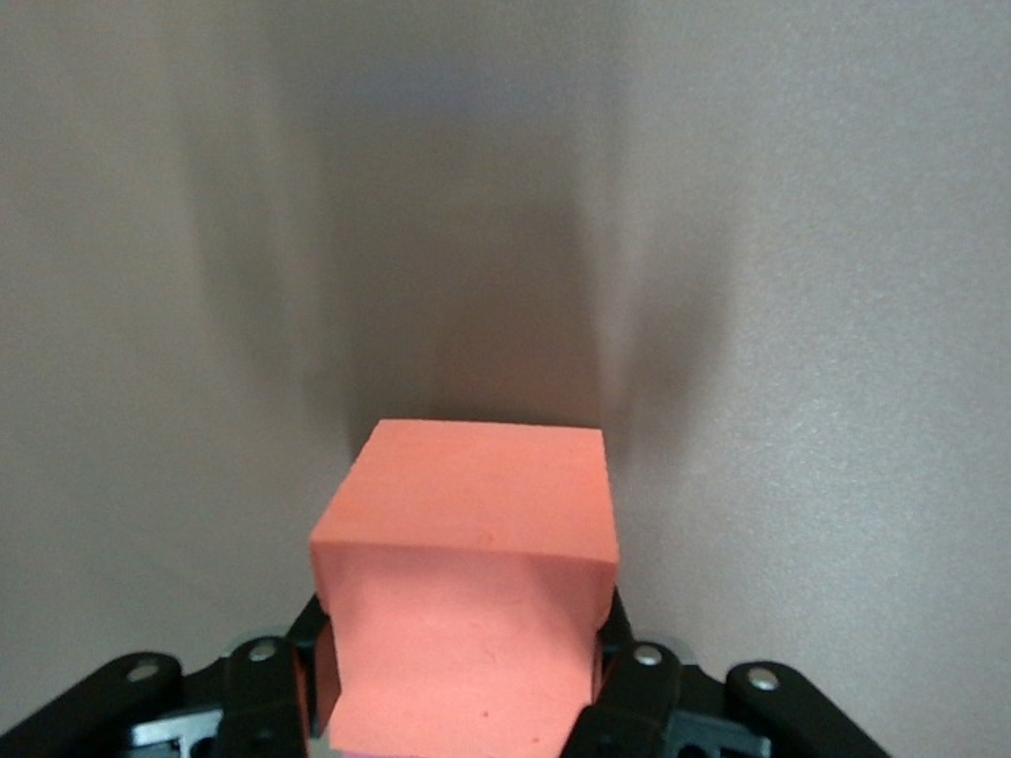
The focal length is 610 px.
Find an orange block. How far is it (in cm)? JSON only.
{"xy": [465, 544], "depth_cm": 11.6}
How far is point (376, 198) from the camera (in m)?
0.164
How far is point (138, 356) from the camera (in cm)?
19.9
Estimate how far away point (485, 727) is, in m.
0.129
